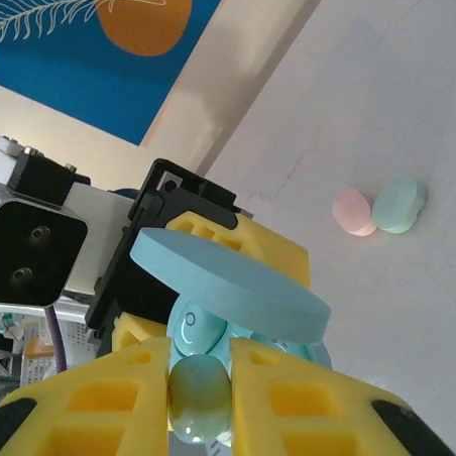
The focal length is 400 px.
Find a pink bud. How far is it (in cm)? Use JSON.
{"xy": [351, 212], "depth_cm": 43.9}
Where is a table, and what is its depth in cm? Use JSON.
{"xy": [441, 93], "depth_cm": 42.1}
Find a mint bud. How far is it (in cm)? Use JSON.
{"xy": [399, 204], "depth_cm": 39.7}
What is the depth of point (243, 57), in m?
0.727
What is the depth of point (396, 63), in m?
0.482
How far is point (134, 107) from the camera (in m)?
0.719
